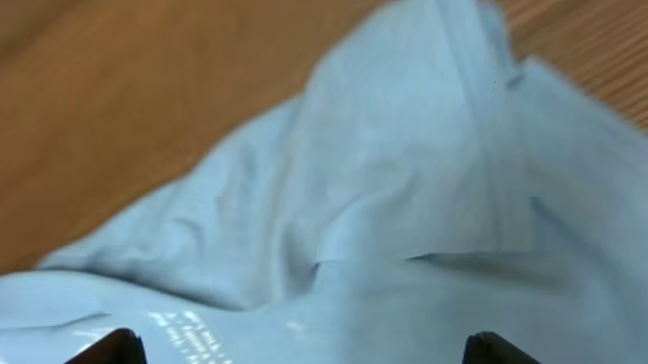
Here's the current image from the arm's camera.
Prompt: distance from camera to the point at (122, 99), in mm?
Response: Approx. 295 mm

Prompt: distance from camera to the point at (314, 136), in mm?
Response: Approx. 263 mm

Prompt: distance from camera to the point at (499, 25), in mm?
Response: Approx. 239 mm

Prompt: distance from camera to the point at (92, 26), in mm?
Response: Approx. 303 mm

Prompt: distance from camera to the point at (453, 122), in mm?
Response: Approx. 244 mm

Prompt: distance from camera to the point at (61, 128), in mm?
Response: Approx. 307 mm

